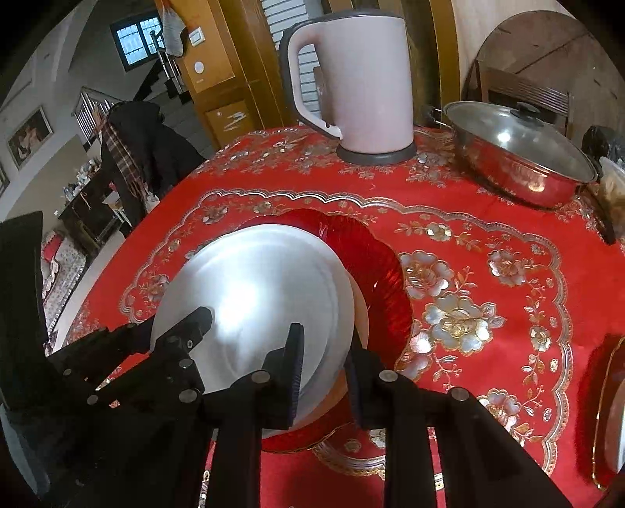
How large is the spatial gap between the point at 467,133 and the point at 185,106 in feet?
12.17

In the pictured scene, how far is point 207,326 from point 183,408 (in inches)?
3.92

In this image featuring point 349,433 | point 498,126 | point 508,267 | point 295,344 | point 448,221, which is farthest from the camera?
point 498,126

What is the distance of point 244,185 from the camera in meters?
0.39

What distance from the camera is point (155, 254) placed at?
0.33 m

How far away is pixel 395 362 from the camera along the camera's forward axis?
0.413 ft

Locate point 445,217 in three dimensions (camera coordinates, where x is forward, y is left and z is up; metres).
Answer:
(0.244, -0.146, 0.059)

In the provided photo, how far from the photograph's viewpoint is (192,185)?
1.514ft

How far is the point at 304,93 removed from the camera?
2.681ft

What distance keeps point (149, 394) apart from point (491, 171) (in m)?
0.38

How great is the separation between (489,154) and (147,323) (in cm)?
37.5

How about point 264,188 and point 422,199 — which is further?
point 264,188

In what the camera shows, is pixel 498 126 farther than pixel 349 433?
Yes

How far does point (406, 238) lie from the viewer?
0.782 ft

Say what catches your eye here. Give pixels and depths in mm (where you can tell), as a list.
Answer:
- white plate [360,309]
- silver plate [258,297]: 167 mm
- glass lid [520,152]

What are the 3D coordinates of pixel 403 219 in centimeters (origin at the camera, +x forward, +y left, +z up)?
(25.6, -9.5, 5.6)

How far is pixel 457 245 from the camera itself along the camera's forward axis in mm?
219

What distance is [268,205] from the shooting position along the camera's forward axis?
328 mm
